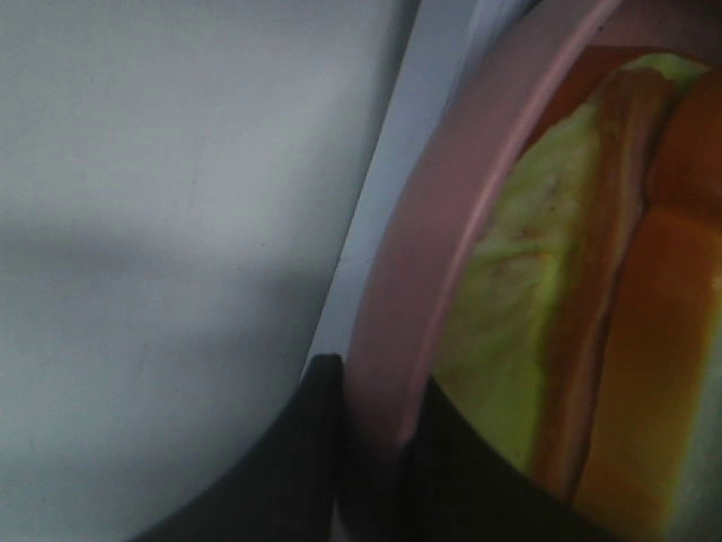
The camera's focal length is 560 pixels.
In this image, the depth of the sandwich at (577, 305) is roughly 12.1 centimetres.
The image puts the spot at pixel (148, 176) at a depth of 16.6 centimetres.
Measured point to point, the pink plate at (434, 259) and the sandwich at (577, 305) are 5.2 centimetres apart.
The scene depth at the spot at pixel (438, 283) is 8.3 centimetres.
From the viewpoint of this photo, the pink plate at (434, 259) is 8.5 centimetres away.
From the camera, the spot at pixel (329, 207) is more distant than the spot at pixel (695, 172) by 8.8 centimetres.
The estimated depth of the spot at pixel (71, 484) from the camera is 17.3 centimetres.
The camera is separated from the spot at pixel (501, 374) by 12.4 centimetres.
